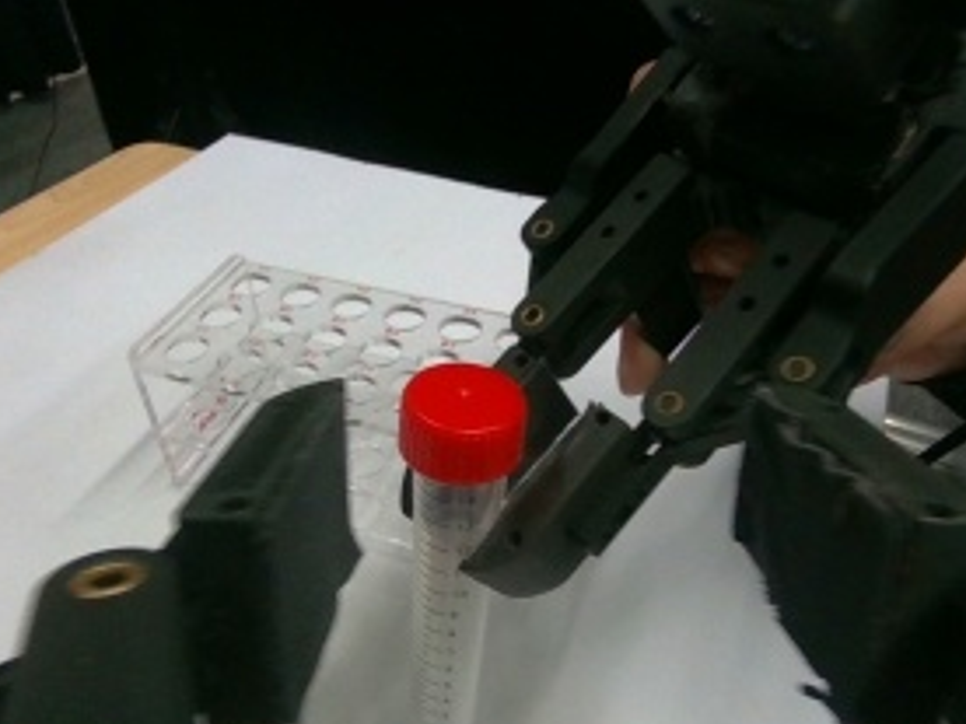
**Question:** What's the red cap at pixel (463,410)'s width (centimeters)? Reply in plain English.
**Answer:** To grasp the red cap at pixel (463,410), the gripper must open about 2.0 centimeters.

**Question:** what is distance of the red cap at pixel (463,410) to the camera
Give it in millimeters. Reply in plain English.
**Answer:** The red cap at pixel (463,410) has a depth from the camera of 128 millimeters.

